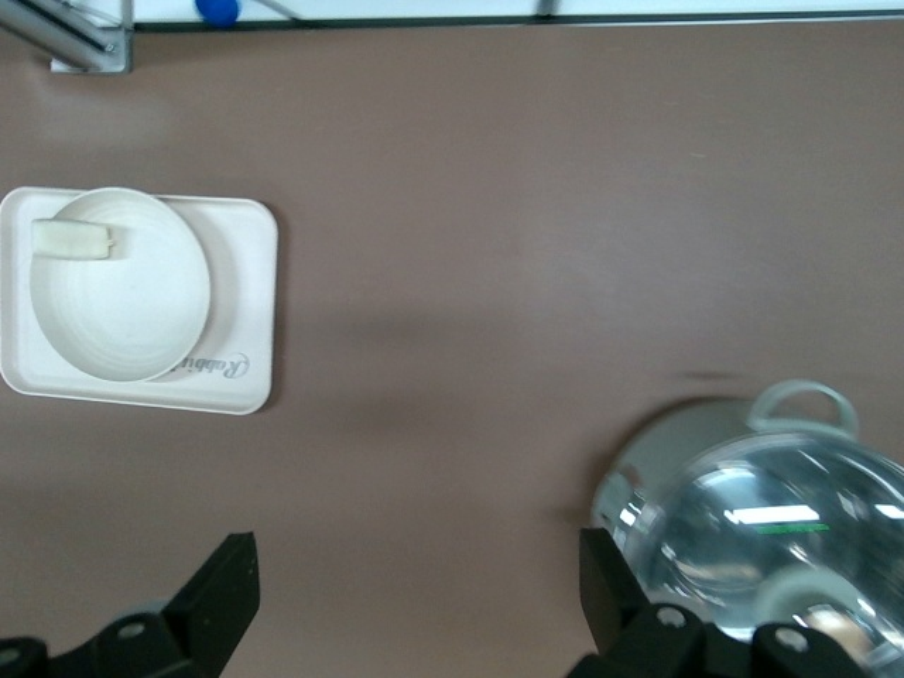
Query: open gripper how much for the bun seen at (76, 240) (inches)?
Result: 1.6 inches
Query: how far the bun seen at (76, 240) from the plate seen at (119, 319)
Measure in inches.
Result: 3.6 inches
